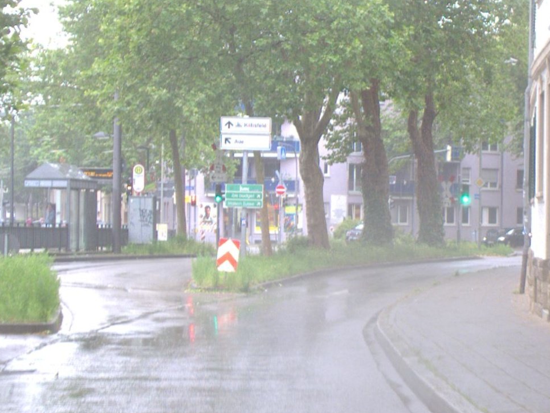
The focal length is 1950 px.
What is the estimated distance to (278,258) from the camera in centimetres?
5448

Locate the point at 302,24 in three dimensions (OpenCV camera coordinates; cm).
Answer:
(79, -519, 5616)

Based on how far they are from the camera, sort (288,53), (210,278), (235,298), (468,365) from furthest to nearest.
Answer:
(288,53) → (235,298) → (210,278) → (468,365)

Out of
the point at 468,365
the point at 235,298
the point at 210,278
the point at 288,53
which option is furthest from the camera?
the point at 288,53

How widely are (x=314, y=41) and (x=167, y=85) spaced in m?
4.59

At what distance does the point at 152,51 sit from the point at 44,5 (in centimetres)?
2406

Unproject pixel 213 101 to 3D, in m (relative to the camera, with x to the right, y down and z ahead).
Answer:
(-1.74, -2.96, 55.56)

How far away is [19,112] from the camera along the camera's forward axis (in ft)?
102

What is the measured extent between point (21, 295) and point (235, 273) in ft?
82.6

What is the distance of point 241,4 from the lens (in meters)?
54.8

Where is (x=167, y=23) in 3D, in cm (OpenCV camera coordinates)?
(-304, -511, 5497)

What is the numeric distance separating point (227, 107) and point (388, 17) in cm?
523

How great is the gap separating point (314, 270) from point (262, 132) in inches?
174

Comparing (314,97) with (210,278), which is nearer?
(210,278)

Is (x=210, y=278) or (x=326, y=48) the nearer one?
(x=210, y=278)

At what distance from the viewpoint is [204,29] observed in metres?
55.1

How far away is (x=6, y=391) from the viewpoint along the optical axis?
52.5ft

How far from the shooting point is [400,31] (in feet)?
198

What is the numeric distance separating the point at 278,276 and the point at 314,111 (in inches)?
613

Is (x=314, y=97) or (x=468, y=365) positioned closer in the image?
(x=468, y=365)

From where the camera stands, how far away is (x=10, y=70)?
30567mm

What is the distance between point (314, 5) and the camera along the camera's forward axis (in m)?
57.0

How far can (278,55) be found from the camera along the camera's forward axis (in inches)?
2196
